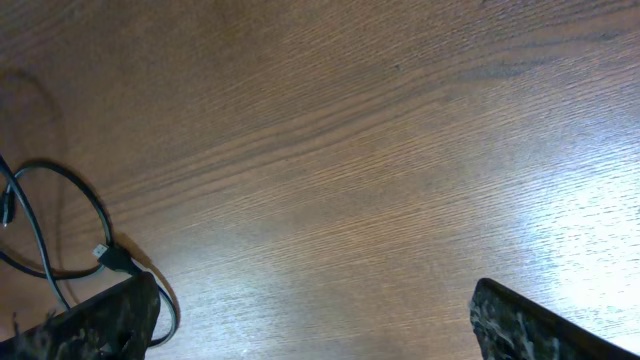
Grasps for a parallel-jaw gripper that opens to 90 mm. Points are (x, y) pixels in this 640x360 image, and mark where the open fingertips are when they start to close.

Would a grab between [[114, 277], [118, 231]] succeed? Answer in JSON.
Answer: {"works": true}

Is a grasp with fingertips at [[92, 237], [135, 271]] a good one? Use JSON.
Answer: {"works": false, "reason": "slips"}

